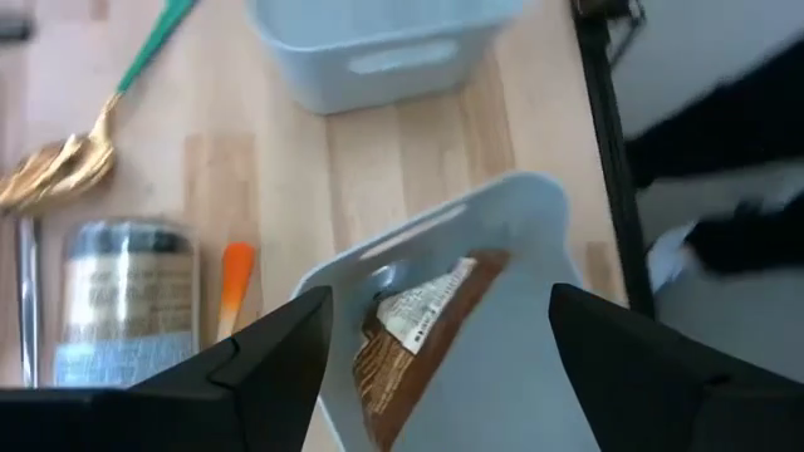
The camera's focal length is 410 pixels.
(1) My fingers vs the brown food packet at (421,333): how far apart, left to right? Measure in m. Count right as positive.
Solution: -0.005
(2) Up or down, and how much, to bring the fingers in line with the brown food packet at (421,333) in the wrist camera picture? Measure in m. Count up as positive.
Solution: -0.028
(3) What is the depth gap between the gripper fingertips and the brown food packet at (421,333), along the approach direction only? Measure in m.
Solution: 0.025
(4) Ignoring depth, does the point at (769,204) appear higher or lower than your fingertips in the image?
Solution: higher
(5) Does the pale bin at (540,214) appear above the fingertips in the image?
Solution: yes
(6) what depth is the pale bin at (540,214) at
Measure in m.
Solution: 0.203
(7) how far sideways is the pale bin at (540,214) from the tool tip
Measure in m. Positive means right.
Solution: 0.057
